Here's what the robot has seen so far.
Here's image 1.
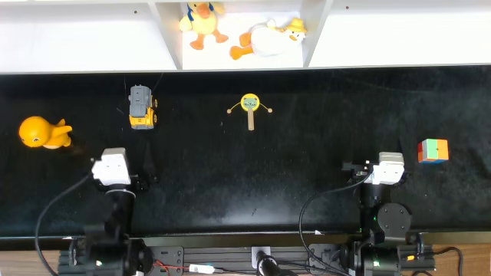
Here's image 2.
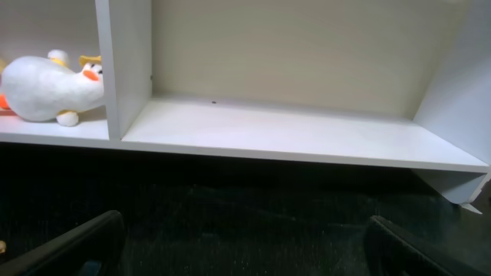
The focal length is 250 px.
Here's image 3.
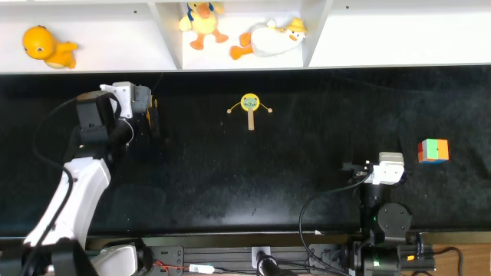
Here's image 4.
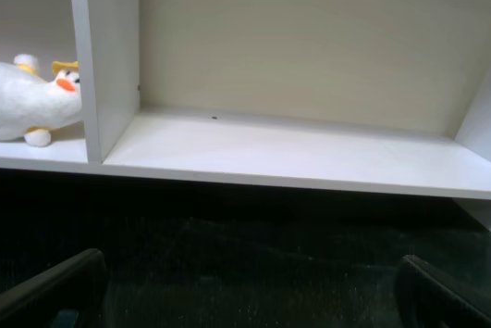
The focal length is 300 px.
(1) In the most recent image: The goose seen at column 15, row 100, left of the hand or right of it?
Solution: Left.
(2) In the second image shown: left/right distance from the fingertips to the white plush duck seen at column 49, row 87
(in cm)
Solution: 23.1 centimeters left.
